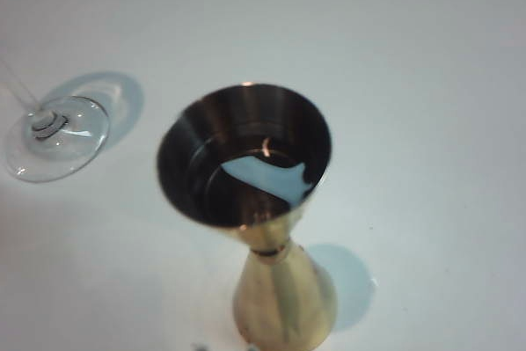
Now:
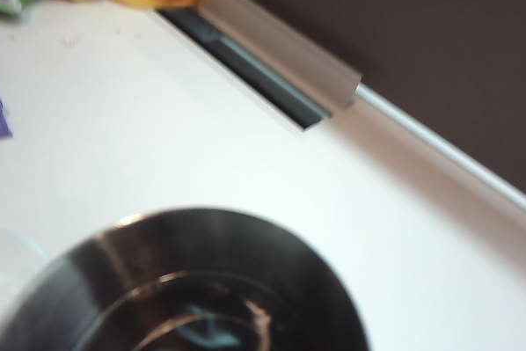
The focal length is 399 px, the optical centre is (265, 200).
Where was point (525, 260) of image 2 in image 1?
out of view
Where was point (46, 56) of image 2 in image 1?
out of view
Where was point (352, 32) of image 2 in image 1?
out of view
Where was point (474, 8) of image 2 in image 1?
out of view
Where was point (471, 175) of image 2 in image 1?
out of view
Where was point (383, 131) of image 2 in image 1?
out of view
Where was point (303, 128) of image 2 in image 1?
out of view
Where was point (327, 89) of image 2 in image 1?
out of view
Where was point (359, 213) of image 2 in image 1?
out of view
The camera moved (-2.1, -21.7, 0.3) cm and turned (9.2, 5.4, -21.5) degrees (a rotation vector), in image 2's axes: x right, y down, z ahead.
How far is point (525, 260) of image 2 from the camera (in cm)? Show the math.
Same point in image 1: out of view, so can't triangulate
Depth by eye ≈ 44.8 cm
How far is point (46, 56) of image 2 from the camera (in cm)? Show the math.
Same point in image 1: out of view, so can't triangulate
Depth by eye ≈ 52.5 cm
